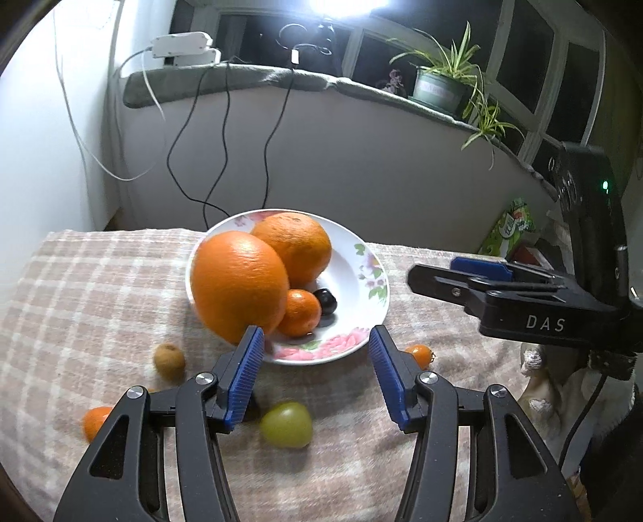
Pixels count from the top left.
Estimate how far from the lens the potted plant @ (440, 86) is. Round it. 43 centimetres
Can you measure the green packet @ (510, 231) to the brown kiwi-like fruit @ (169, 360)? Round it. 96 centimetres
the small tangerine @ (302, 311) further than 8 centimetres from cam yes
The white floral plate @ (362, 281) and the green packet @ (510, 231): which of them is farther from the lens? the green packet
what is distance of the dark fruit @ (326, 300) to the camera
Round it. 20 centimetres
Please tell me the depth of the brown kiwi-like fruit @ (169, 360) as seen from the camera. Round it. 14 centimetres
